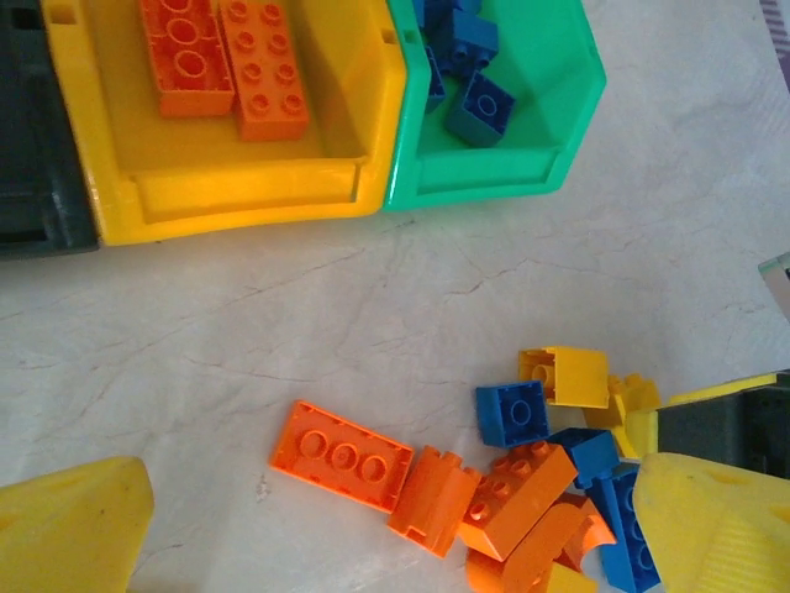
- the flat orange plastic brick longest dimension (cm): 6.4
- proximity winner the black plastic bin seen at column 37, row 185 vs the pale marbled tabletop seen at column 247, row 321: black plastic bin
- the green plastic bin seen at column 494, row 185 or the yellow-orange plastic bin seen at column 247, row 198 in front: yellow-orange plastic bin
